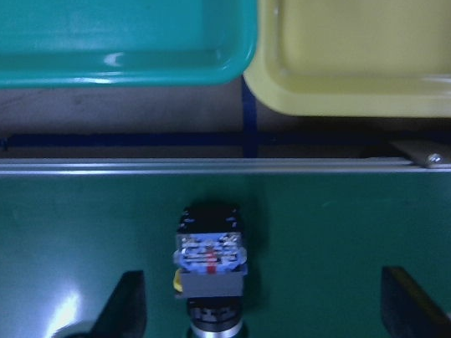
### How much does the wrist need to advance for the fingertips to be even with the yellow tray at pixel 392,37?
About 11 cm.

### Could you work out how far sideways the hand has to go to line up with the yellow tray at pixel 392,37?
My estimate is 10 cm right.

